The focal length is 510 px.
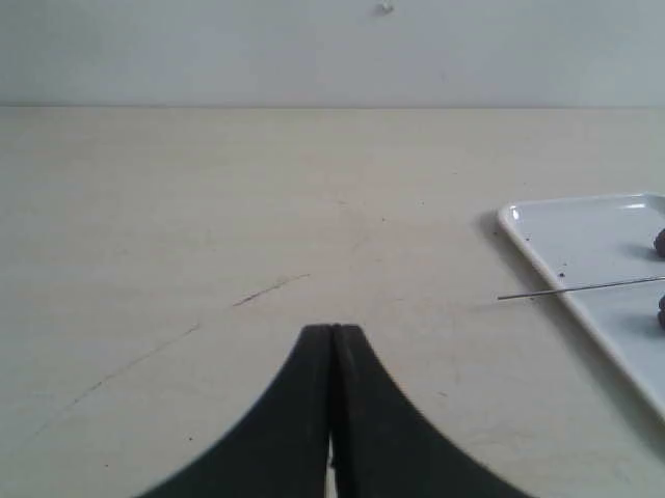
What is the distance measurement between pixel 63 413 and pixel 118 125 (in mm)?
396

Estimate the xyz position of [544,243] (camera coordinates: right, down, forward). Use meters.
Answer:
(0.186, 0.015, 0.446)

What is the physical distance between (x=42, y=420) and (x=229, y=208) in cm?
23.1

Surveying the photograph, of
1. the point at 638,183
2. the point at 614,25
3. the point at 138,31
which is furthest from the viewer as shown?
the point at 614,25

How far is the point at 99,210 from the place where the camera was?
0.46 metres

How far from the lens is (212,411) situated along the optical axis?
0.30 metres

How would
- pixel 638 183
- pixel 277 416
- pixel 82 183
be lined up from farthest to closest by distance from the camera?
pixel 638 183 → pixel 82 183 → pixel 277 416

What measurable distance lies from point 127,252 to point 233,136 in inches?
8.89

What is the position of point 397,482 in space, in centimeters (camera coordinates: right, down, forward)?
(0.8, 3.0, 6.1)

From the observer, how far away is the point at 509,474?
0.904 feet

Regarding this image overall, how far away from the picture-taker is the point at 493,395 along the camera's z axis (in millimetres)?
316

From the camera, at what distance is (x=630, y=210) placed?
496 millimetres

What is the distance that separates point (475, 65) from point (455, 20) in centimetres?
6.8

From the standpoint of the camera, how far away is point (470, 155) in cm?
57.7

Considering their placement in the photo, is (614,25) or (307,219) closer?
(307,219)

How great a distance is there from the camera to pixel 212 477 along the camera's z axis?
0.201ft

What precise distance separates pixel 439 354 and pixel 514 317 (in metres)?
0.07

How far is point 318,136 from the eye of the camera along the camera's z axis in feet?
1.98

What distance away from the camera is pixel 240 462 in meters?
0.07

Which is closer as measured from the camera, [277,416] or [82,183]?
[277,416]

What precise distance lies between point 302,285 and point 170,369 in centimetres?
11.2

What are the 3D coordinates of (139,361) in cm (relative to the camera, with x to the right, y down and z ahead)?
(-12.0, 8.6, 32.6)

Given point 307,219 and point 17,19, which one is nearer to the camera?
point 307,219
